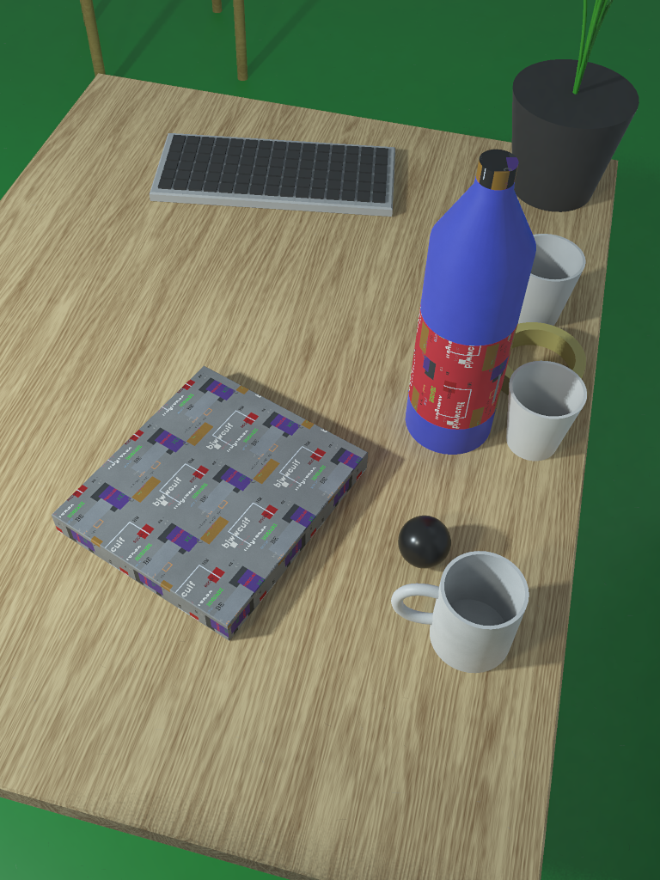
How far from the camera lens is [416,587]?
0.750 m

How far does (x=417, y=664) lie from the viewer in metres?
0.785

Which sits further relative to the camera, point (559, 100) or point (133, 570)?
point (559, 100)

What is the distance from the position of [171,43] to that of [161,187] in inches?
68.81

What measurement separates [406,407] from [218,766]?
392mm

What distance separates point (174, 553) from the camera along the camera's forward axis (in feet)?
2.671

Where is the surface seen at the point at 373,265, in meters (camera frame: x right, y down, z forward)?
(0.051, -0.206, 1.095)

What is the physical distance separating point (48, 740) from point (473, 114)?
7.067ft

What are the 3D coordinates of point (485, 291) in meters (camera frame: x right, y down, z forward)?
(0.126, -0.120, 0.753)

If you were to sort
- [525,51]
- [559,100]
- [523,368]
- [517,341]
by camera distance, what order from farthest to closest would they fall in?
[525,51] > [559,100] > [517,341] > [523,368]

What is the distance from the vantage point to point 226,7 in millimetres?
2806

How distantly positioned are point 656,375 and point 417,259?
0.991 meters

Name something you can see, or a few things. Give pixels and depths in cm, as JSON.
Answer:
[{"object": "mug", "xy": [477, 601], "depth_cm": 81.9}, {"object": "bottle", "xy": [469, 310], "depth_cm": 77.1}]

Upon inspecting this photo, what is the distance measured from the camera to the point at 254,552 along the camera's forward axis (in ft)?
2.681

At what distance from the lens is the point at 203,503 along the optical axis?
84.8cm

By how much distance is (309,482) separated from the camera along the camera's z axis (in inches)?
34.06

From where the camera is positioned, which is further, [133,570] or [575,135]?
[575,135]

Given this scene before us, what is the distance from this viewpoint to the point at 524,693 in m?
0.771
